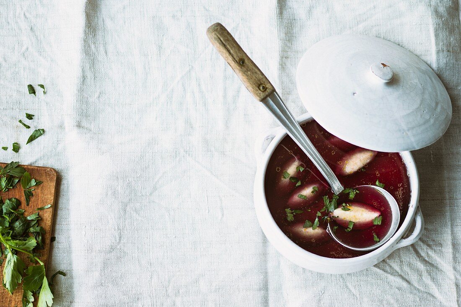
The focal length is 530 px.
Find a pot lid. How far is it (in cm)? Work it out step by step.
Position in the image: (373, 94)
Opposite edges: (300, 63), (448, 124)
Size in the image = sqrt((448 - 300)**2 + (124 - 63)**2) = 160 px
Physical size ~ 19.1 cm
Depth = focal length * physical size / size in the image = 530 * 19.1 / 160 = 63.3 cm
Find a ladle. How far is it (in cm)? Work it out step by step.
Position in the image: (286, 117)
Opposite edges: (210, 27), (387, 238)
Size in the image = sqrt((387 - 210)**2 + (238 - 27)**2) = 275 px
Physical size ~ 30.8 cm
Depth = focal length * physical size / size in the image = 530 * 30.8 / 275 = 59.4 cm
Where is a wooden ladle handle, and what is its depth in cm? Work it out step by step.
Position in the image: (239, 62)
Opposite edges: (211, 25), (267, 95)
Size in the image = sqrt((267 - 211)**2 + (95 - 25)**2) = 90 px
Physical size ~ 9.9 cm
Depth = focal length * physical size / size in the image = 530 * 9.9 / 90 = 58.3 cm
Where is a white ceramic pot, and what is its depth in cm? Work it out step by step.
Position in the image: (312, 257)
Opposite edges: (255, 191), (411, 243)
Size in the image = sqrt((411 - 255)**2 + (243 - 191)**2) = 164 px
Physical size ~ 21.0 cm
Depth = focal length * physical size / size in the image = 530 * 21.0 / 164 = 67.9 cm
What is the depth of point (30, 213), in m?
0.77
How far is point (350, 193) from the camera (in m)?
0.71
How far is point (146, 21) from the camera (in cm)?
82.2
